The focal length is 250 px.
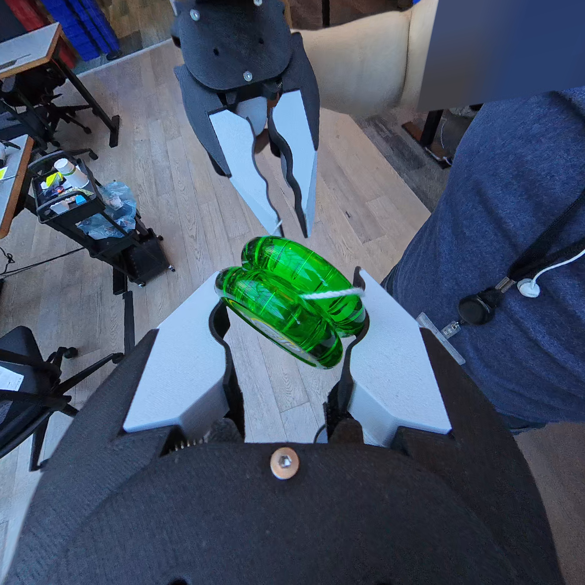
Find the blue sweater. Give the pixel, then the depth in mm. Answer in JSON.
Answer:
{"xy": [506, 253], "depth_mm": 223}

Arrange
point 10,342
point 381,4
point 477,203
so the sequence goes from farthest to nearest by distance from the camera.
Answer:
point 381,4 → point 10,342 → point 477,203

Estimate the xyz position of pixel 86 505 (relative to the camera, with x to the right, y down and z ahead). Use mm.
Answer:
(-40, 42, 48)

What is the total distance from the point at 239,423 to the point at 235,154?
116.1 centimetres

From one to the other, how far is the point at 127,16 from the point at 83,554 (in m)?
7.033

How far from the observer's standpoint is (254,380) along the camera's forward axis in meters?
1.344

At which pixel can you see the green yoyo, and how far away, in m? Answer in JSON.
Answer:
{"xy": [289, 300], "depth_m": 0.079}

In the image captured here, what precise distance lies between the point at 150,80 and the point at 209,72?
421.8 cm

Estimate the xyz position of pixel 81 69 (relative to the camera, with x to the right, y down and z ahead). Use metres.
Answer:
(-3.099, -3.278, 3.610)

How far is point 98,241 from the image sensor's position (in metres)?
1.449

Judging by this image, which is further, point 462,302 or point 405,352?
point 462,302

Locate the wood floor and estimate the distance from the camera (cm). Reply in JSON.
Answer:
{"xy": [177, 196], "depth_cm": 207.8}

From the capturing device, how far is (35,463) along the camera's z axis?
1.246 meters

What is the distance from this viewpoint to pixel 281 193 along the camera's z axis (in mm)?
1886

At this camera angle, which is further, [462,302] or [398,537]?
[462,302]

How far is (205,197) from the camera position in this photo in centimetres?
200.8

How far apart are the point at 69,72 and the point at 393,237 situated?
313.7cm

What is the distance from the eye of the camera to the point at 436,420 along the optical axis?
61 mm

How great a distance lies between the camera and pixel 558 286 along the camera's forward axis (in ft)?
0.625

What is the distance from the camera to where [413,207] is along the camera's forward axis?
1.646m
